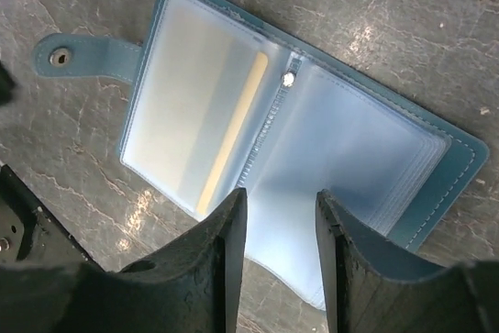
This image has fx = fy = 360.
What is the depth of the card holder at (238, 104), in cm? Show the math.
Actual size ≈ 16.0 cm
Edges: (139, 52), (422, 240)
Size in the image = sqrt((422 - 139)^2 + (240 - 52)^2) = 340 px
Depth = focal length * actual size / size in the image = 360 * 16.0 / 340 = 16.9 cm
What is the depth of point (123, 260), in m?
0.23
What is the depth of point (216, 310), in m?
0.08
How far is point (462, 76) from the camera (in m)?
0.13
